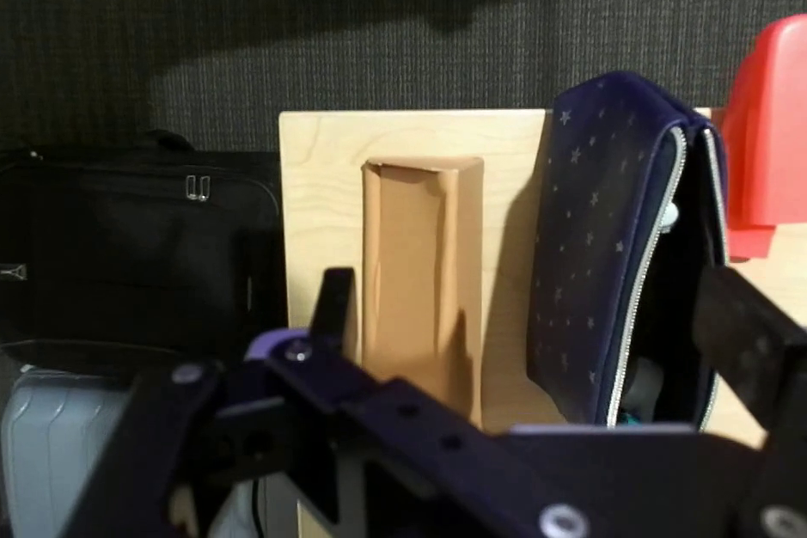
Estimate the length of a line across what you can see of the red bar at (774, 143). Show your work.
True size ≈ 10.5 cm
Edge pixels: (774, 21), (774, 229)
Apparent size = 229 - 21 = 208 px
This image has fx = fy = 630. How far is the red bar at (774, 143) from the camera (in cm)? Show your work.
Distance from the camera = focal length · true size / apparent size = 630 · 10.5 / 208 = 31.8 cm
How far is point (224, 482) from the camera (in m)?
0.112
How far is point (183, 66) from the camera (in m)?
1.094
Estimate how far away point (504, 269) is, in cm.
37.3
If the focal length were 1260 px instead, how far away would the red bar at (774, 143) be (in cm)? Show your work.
Distance from the camera = focal length · true size / apparent size = 1260 · 10.5 / 208 = 63.6 cm
